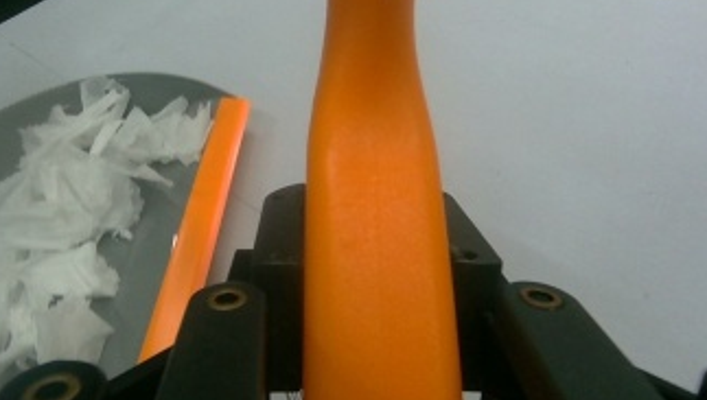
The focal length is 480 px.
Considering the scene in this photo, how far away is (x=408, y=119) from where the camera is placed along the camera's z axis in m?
0.089

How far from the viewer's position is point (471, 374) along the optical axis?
8.1cm

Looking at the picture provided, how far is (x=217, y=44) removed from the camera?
13.66 inches

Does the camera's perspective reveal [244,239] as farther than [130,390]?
Yes

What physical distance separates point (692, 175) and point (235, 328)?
0.238m

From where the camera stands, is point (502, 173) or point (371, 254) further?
point (502, 173)

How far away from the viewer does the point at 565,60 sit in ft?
0.955

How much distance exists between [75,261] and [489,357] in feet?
0.702

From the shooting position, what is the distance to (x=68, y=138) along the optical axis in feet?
0.848

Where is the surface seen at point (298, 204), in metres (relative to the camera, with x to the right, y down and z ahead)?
(-0.012, 0.001, 0.098)

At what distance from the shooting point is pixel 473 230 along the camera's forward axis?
0.298 ft

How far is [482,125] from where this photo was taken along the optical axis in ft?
0.862

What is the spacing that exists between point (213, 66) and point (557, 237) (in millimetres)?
246

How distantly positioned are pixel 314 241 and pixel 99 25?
1.335 feet

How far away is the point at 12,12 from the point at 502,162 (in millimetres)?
498

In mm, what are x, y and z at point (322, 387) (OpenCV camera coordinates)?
(-4, 27, 68)

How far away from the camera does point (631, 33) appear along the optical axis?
0.299 metres

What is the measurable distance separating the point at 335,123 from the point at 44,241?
0.211m

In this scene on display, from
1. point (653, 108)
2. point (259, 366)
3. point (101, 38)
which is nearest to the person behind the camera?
point (259, 366)

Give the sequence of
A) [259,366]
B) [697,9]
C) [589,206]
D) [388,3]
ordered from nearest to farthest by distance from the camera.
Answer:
1. [259,366]
2. [388,3]
3. [589,206]
4. [697,9]

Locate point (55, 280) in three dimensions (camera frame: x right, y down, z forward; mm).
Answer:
(-144, 39, 216)

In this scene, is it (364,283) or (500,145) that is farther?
(500,145)

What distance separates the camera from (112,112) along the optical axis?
0.275 meters
